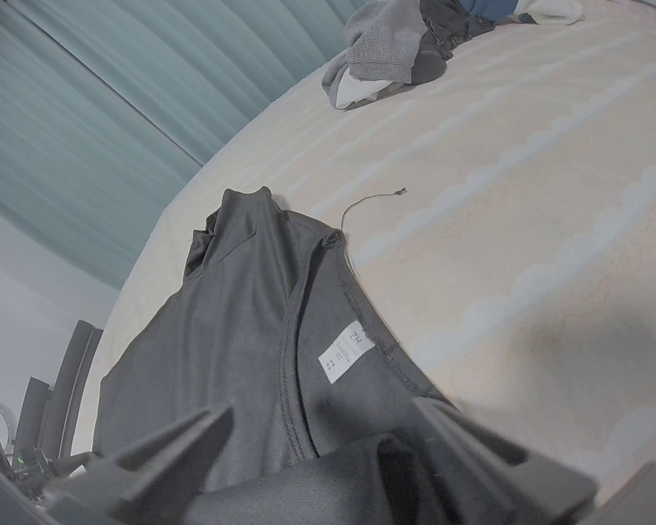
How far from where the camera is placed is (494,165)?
0.138 metres

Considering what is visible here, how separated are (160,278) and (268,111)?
757 millimetres

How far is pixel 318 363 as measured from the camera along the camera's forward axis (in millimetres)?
128

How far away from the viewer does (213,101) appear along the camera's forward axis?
118.1 cm

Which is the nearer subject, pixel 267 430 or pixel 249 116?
pixel 267 430

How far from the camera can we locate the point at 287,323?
0.156 metres

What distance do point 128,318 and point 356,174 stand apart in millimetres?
623

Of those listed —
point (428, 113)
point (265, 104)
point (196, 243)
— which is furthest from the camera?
point (265, 104)

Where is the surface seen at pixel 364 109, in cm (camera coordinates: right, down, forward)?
(5.2, -21.2, 30.2)

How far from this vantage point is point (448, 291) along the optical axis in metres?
0.114

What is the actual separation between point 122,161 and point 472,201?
6.421 ft

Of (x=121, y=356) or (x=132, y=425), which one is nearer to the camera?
(x=132, y=425)

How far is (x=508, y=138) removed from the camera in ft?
0.467

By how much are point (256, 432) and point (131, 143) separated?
184.9 centimetres

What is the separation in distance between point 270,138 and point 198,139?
1.157 m

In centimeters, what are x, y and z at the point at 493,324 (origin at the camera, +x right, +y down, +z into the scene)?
(7.4, 2.6, 9.3)

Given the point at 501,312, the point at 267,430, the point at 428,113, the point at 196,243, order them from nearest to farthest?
1. the point at 501,312
2. the point at 267,430
3. the point at 428,113
4. the point at 196,243

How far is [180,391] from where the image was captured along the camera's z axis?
0.593 feet

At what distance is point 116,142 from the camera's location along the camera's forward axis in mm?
1140

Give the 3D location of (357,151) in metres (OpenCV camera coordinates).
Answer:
(0.032, -0.117, 0.242)

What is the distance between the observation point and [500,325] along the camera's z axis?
91 mm

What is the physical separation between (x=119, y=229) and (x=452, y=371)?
2.321m

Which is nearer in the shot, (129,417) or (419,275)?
(419,275)
